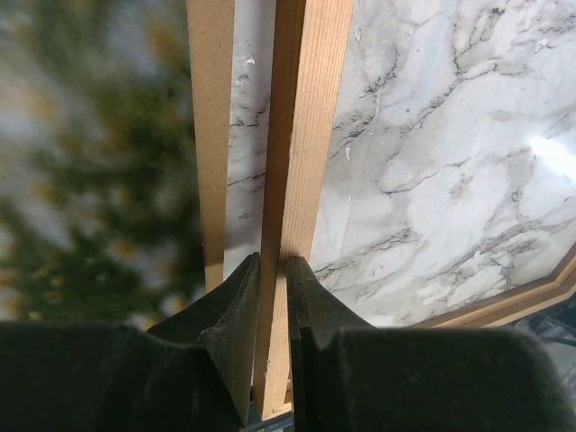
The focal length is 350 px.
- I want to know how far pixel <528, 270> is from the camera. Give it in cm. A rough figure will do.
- 32 cm
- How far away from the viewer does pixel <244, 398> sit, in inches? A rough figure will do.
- 4 in
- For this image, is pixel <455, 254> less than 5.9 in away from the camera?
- no
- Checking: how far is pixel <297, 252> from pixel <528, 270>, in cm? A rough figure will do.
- 28 cm
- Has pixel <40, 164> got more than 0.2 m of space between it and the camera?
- no
